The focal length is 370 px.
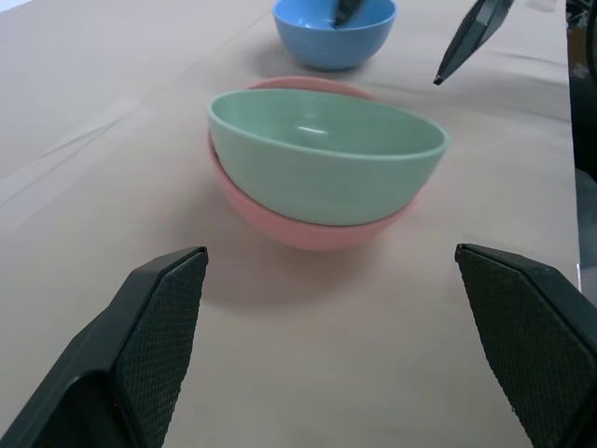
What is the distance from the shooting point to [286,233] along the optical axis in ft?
0.64

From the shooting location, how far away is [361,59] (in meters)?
0.38

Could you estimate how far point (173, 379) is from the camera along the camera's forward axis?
0.240ft

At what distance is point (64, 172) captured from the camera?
28.6 centimetres

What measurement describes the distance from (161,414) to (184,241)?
0.17m

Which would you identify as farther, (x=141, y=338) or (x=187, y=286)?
(x=187, y=286)

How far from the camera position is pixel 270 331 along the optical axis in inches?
7.48

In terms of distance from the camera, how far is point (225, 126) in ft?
0.57

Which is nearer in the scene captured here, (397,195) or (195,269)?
(195,269)

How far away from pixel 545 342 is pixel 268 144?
0.409 ft

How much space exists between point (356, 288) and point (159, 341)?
0.15 meters

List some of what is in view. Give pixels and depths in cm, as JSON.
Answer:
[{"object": "green bowl", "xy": [326, 154], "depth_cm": 15.5}, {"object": "pink bowl", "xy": [301, 224], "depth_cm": 18.5}, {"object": "blue bowl", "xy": [335, 31], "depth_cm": 34.5}]

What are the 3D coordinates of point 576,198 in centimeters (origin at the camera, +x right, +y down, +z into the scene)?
(19.7, -1.9, 25.8)

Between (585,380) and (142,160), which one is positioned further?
(142,160)

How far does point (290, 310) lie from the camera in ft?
0.65

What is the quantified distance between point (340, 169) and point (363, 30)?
9.89 inches

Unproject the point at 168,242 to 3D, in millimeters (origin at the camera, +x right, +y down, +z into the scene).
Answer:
(-82, 11, 233)

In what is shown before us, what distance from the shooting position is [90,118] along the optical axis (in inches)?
13.22
